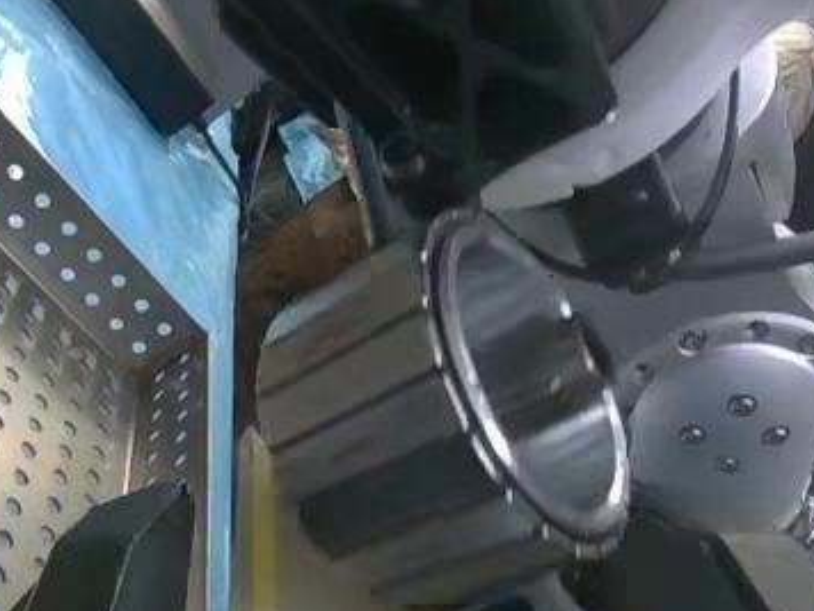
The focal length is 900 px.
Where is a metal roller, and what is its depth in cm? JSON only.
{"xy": [442, 422], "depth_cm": 7.7}
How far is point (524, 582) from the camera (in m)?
0.09
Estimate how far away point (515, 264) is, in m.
0.10
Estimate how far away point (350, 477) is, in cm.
8.2
